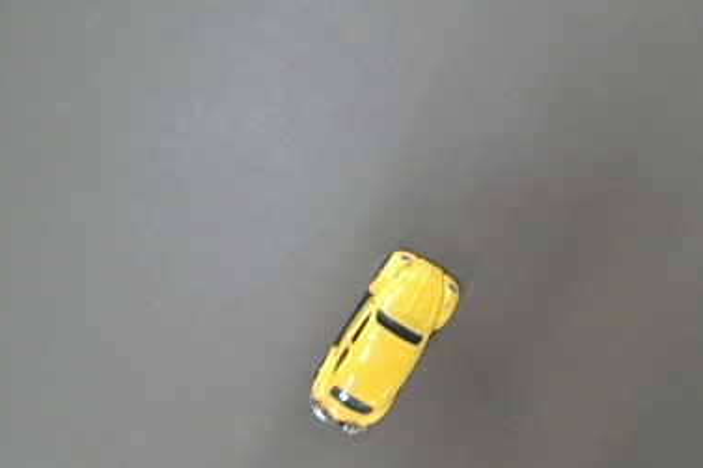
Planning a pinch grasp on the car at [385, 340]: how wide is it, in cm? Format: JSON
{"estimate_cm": 4.3}
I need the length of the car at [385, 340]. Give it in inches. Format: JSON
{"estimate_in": 4.2}
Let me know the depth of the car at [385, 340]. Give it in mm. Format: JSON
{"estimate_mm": 400}
